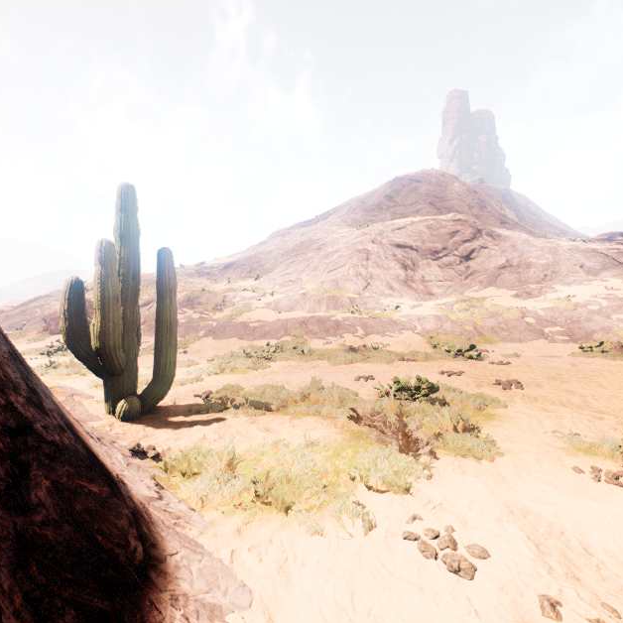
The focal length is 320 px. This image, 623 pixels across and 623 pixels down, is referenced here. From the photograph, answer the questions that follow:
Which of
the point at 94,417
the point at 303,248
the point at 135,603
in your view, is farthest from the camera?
the point at 303,248

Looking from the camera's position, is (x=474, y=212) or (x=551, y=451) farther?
(x=474, y=212)

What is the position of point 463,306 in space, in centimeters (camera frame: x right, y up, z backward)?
(869, 33, -1809)

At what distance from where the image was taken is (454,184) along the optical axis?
43302 millimetres

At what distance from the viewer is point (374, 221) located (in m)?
38.1

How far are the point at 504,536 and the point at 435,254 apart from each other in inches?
990

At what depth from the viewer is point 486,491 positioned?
121 inches

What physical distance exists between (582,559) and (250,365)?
32.3 ft

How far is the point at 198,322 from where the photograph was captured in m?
21.7

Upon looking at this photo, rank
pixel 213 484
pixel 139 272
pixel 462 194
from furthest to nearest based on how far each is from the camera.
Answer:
pixel 462 194 > pixel 139 272 > pixel 213 484

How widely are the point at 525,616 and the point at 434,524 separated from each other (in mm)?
810

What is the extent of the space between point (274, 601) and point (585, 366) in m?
12.1

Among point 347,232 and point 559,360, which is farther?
point 347,232

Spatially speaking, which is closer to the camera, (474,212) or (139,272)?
(139,272)

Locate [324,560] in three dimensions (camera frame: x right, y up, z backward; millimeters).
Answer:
(94, -1722, -2206)

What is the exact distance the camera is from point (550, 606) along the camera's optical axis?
1762 mm

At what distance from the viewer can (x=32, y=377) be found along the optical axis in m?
2.57

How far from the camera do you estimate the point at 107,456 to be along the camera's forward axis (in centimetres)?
272

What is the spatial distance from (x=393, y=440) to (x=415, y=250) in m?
24.0

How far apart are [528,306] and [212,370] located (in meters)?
16.3

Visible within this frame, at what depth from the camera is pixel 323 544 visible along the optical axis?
2.36 metres

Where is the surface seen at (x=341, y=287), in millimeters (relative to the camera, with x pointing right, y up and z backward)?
(2203, 1782, -22971)

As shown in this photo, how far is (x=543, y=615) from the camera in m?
1.75
